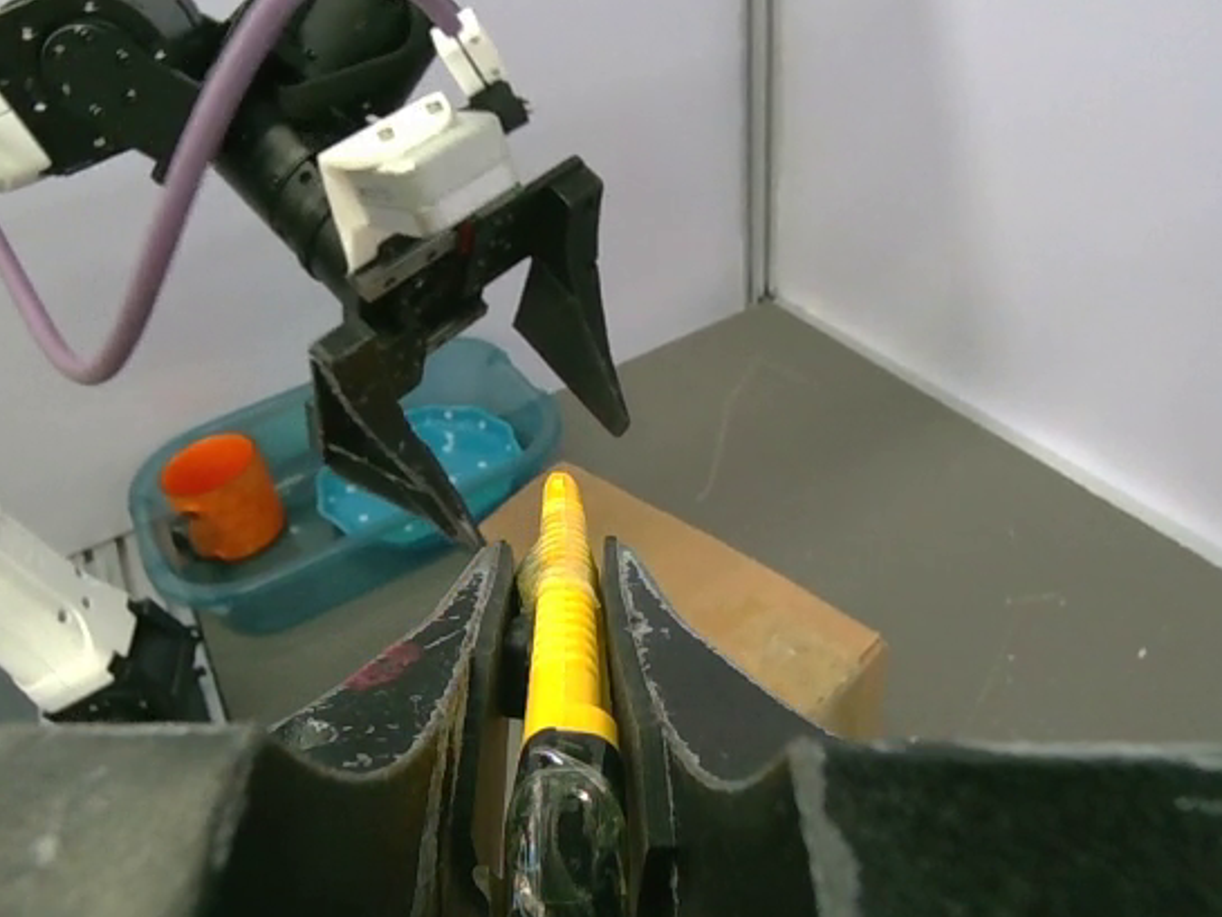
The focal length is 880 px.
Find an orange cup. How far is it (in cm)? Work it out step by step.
Location: (216, 483)
Edges: (196, 442), (252, 554)
Span in pixels = sqrt((252 - 196)^2 + (554 - 442)^2) = 125 px
Real span ≈ 11.5 cm
Distance = focal length * real span / span in pixels = 880 * 11.5 / 125 = 81.0 cm
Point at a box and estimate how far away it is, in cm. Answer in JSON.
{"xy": [815, 658], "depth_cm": 33.8}
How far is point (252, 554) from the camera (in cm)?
80.3
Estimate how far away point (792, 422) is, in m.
0.88
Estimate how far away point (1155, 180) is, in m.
0.64
